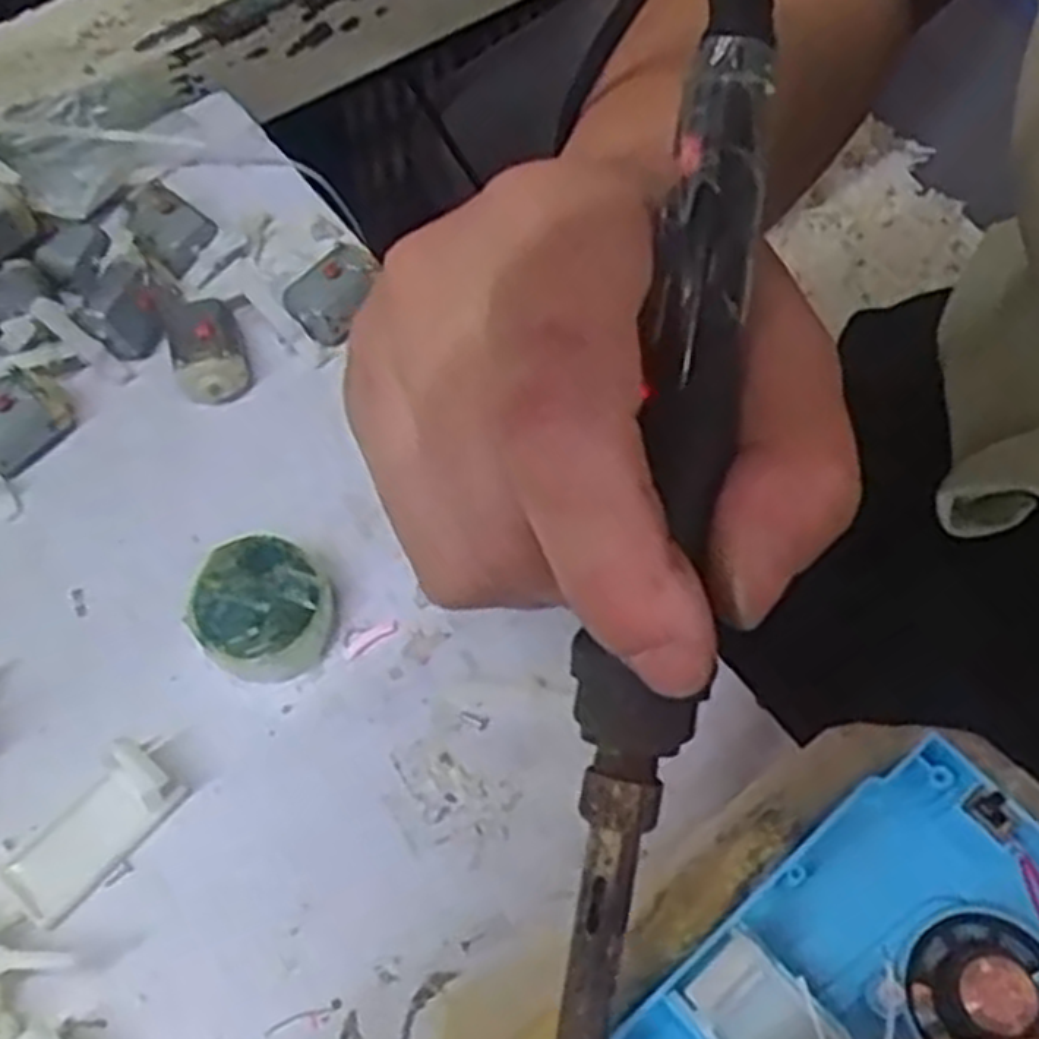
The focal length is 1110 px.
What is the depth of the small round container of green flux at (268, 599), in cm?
27.2
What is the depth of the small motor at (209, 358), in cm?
30.9
